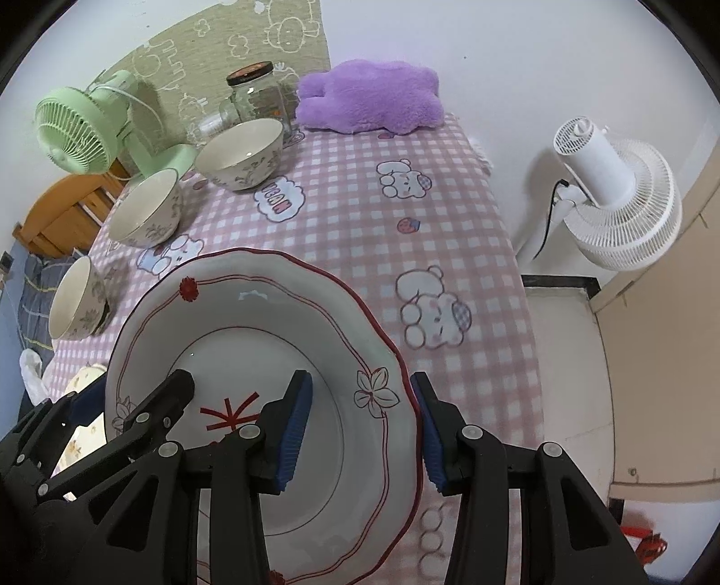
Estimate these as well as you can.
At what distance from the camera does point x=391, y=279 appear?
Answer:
About 26.1 centimetres.
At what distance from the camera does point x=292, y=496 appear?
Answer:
About 10.6 centimetres.
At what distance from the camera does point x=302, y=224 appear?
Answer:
About 30.5 centimetres.
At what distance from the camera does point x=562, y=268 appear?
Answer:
About 90.8 centimetres.
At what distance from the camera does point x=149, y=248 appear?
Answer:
About 32.7 centimetres.
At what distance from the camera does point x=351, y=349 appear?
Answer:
About 10.9 centimetres.
